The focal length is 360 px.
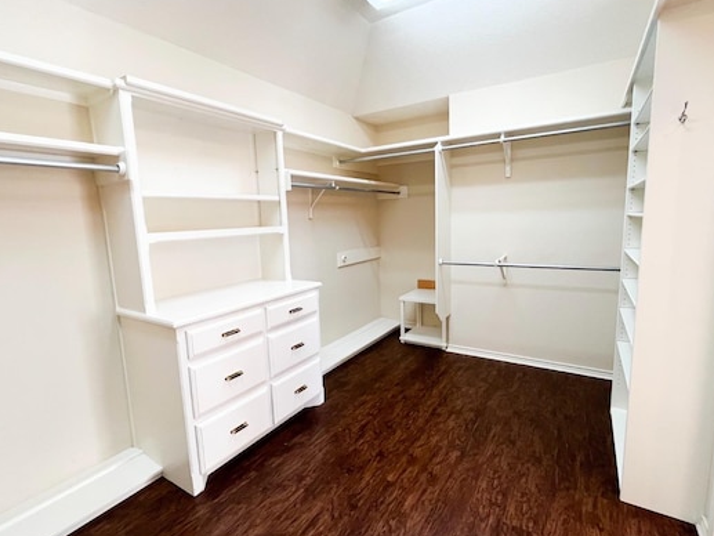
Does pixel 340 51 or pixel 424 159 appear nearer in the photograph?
pixel 340 51

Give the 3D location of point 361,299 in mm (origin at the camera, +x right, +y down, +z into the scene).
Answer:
(51, 339, 3917)

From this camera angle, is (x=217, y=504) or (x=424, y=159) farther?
(x=424, y=159)

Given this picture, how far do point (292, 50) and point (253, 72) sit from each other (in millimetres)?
330

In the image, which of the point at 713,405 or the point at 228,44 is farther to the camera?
the point at 228,44

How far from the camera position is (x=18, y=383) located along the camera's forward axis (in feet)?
5.23

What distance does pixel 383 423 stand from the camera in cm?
231

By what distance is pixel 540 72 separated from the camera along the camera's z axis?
2.70 m

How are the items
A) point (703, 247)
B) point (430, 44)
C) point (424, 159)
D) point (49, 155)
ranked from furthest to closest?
point (424, 159) → point (430, 44) → point (49, 155) → point (703, 247)

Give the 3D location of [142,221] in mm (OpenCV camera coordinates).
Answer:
(-995, -216, 1669)

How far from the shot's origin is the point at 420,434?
7.18 ft

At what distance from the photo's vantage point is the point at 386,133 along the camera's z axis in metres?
3.96

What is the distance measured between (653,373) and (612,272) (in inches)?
57.6

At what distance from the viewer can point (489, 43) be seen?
264 centimetres

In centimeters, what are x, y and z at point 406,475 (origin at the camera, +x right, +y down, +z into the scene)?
(26, 107, 185)

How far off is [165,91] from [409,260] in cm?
290

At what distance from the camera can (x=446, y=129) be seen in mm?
3620

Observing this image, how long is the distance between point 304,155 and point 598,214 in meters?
2.41

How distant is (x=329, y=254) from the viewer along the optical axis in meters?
3.43

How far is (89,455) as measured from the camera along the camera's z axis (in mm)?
1840

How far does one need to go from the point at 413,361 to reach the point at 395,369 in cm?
25

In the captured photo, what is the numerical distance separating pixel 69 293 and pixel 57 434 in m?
0.67

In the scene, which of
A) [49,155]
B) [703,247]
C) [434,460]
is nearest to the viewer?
[703,247]
